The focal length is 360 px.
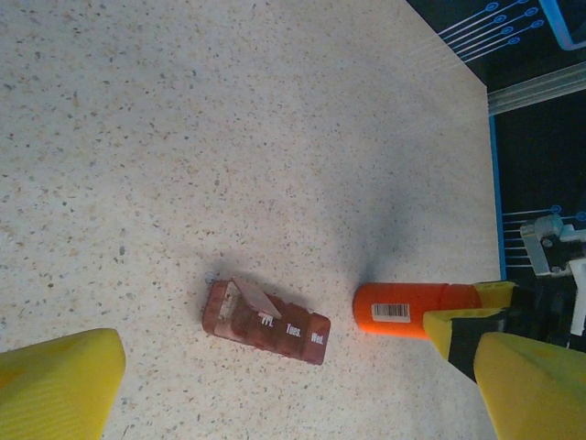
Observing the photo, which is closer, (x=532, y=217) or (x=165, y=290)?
(x=165, y=290)

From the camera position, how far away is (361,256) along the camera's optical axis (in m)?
0.389

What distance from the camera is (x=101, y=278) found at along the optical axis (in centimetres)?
21.0

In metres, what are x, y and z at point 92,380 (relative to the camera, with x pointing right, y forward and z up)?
(-0.046, 0.082, -0.037)

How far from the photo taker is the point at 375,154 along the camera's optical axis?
0.431m

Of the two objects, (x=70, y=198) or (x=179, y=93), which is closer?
(x=70, y=198)

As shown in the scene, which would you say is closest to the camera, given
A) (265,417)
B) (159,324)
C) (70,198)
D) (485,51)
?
(70,198)

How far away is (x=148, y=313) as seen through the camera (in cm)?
22.7

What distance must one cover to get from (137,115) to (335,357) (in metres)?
0.270

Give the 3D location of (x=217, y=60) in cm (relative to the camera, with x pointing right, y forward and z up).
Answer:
(-6.1, 28.5, 12.7)

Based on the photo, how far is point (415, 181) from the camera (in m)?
0.492

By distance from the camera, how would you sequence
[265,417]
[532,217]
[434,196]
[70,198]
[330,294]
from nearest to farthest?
[70,198], [265,417], [330,294], [434,196], [532,217]

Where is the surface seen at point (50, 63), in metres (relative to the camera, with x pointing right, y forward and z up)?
(-0.140, 0.204, 0.090)

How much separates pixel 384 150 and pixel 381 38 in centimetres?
15.8

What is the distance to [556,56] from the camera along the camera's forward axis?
0.661 m

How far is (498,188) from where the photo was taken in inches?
30.28

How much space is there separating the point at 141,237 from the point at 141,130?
0.071 m

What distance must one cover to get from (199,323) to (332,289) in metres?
0.146

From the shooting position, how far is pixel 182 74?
10.32 inches

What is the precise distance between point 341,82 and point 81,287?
326 mm

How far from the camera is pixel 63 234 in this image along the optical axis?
0.654 feet

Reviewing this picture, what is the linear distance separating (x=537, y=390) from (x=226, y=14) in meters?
0.322

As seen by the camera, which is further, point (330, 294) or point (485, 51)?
point (485, 51)
